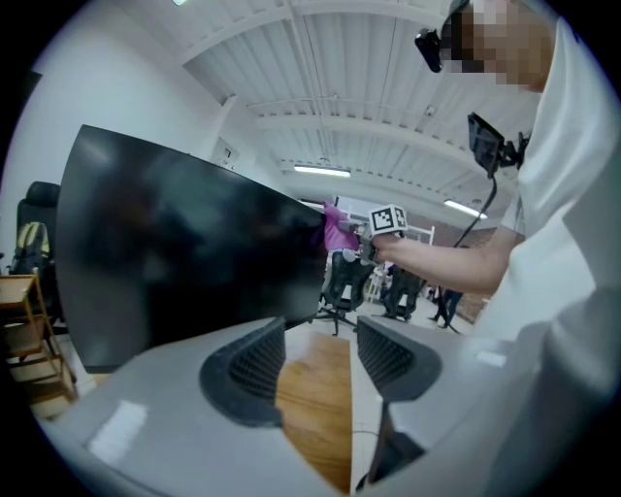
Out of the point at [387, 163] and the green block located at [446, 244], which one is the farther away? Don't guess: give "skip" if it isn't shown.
skip
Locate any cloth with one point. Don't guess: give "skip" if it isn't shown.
[338, 231]
